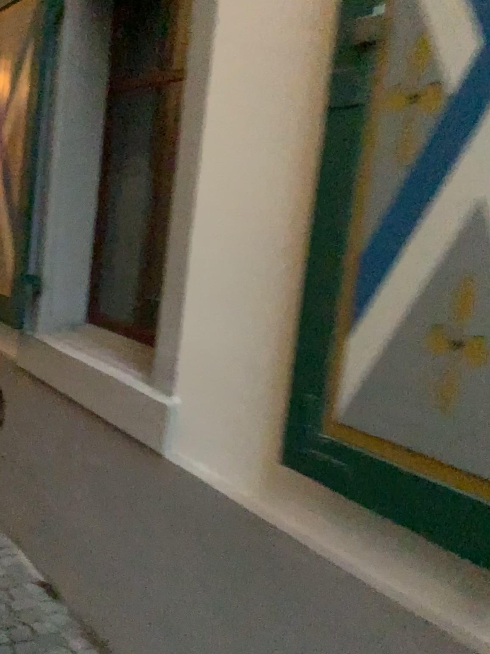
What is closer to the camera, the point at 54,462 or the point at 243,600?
the point at 243,600

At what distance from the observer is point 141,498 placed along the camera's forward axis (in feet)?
6.94

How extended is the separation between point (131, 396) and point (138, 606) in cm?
65

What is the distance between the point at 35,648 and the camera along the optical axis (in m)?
2.17

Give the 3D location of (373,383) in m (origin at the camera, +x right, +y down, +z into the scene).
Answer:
(0.25, 0.11, 1.31)

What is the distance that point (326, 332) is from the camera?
1.52 meters

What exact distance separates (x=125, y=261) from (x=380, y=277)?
1.84 m

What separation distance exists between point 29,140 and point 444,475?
240 centimetres

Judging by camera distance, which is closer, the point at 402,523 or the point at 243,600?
the point at 402,523

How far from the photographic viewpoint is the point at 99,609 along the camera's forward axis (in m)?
2.31

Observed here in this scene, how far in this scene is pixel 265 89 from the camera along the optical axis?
1.72 metres

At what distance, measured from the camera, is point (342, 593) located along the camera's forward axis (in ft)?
4.71

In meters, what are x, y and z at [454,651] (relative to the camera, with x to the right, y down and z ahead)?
(0.37, 0.58, 1.23)

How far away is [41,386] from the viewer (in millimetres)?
2829

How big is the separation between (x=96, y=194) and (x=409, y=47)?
1.85m

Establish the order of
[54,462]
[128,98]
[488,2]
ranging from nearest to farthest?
[488,2] → [54,462] → [128,98]

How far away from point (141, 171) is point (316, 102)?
1.52 metres

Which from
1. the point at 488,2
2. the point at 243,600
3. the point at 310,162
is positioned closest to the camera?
the point at 488,2

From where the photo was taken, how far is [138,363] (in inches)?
95.3

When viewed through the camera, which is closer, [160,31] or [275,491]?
[275,491]

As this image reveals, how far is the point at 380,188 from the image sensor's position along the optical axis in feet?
4.28

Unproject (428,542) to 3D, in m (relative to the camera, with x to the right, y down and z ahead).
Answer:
(0.34, 0.40, 1.27)

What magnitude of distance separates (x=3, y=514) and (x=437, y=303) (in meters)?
2.53
